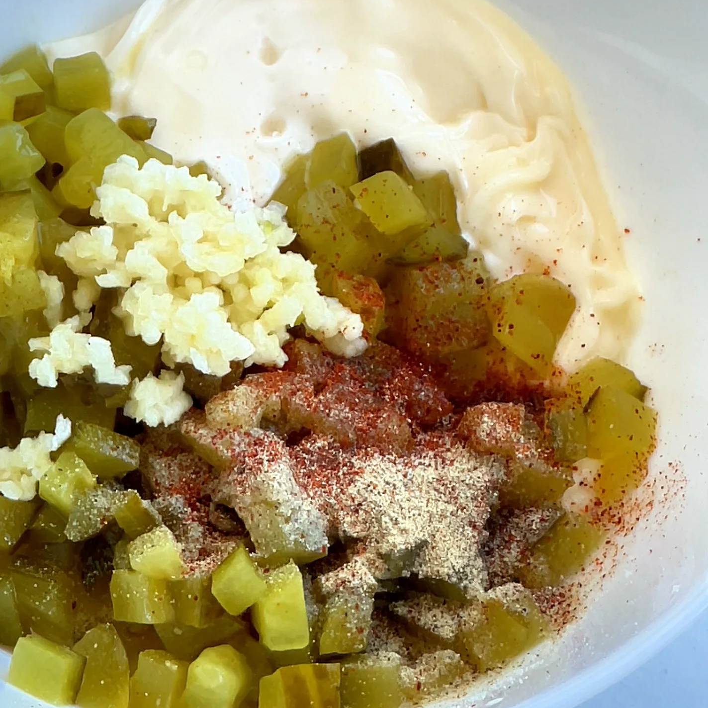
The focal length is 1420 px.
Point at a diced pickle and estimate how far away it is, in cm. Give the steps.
Pixel: (530, 317)
Endpoints: (524, 273), (540, 372)
Apparent span = √((540 − 524)² + (372 − 273)²) = 100 px
Physical span ≈ 1.4 cm
Distance = focal length × physical span ÷ apparent span = 1420 × 1.4 ÷ 100 = 19.9 cm
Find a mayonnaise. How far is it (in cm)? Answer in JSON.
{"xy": [375, 88], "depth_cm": 21.2}
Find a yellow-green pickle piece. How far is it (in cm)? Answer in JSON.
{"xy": [104, 674], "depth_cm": 17.7}
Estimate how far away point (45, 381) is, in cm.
18.6
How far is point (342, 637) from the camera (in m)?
0.18
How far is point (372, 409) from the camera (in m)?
0.20
